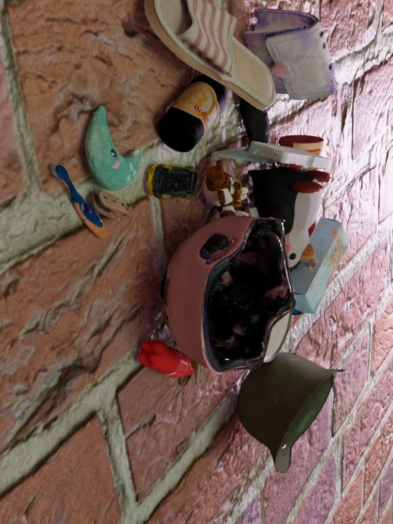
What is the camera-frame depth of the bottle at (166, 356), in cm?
101.7
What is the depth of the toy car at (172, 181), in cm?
95.2
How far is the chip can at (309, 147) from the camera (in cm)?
128.5
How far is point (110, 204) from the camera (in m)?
0.824
